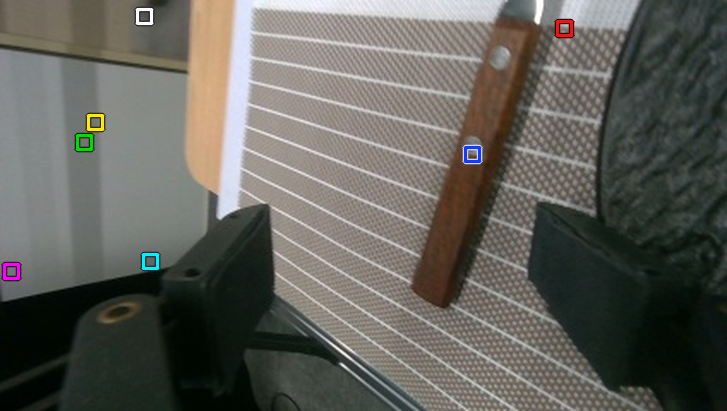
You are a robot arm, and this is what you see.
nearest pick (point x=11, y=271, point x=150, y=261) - Point x=11, y=271
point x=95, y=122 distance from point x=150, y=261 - 45.7 centimetres
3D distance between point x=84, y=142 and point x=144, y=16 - 70.0 centimetres
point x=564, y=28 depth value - 10.9 centimetres
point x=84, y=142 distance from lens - 101.8 centimetres
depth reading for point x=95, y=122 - 102.3 centimetres
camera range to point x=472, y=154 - 11.9 centimetres
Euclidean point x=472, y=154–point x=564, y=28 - 4.5 centimetres
